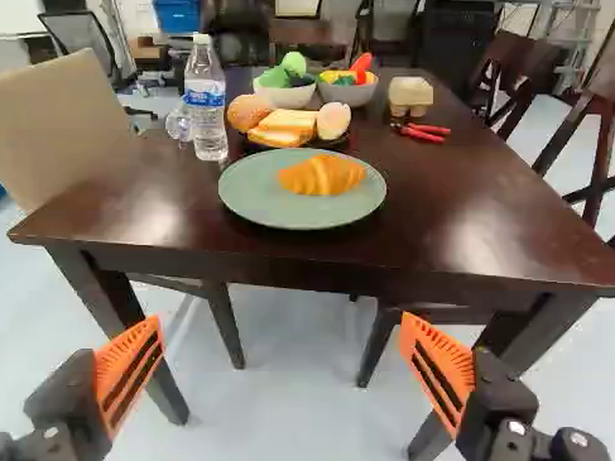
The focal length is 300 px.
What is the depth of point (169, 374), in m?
0.73
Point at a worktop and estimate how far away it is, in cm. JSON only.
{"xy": [471, 198], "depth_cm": 45.2}
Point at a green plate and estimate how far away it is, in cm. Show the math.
Pixel: (256, 196)
Edge pixels: (217, 189), (385, 189)
Span in pixels = 385 − 217 = 168 px
Physical span ≈ 24.8 cm
Depth = focal length × physical span / span in pixels = 300 × 24.8 / 168 = 44.3 cm
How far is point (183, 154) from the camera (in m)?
0.58
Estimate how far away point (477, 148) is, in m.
0.59
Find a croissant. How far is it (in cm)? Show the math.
Pixel: (321, 176)
Edge pixels: (278, 174), (365, 174)
Span in pixels = 365 − 278 = 87 px
Physical span ≈ 13.5 cm
Depth = focal length × physical span / span in pixels = 300 × 13.5 / 87 = 46.6 cm
